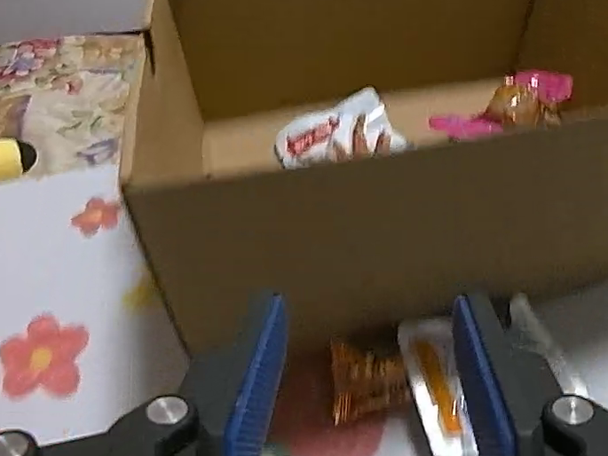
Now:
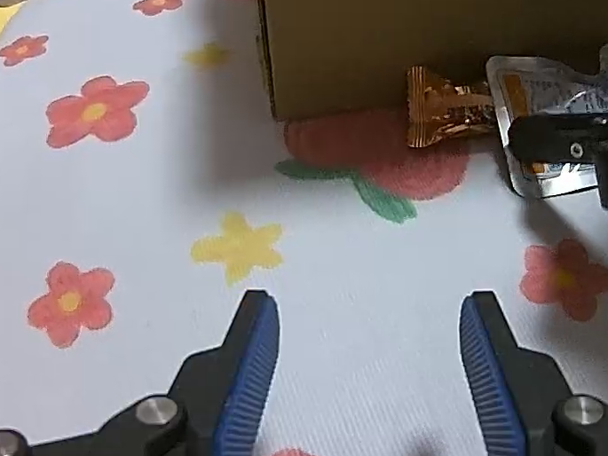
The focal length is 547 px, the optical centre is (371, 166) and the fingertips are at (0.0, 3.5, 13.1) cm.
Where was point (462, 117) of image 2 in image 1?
[379, 391]
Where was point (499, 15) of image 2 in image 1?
[418, 268]
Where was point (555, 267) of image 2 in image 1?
out of view
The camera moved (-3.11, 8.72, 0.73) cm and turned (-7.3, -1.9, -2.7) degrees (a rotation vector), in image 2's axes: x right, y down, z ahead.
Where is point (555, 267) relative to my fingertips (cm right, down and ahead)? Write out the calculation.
Match in image 1: out of view, so can't triangulate
Estimated depth ≈ 18.6 cm
Right of the camera ≈ 6.6 cm
Down from the camera ≈ 3.6 cm
Offset = (right, down, depth) − fingertips = (6.6, 3.6, 18.6) − (0.0, 3.5, 13.1) = (6.6, 0.1, 5.5) cm
Between the fingers? no
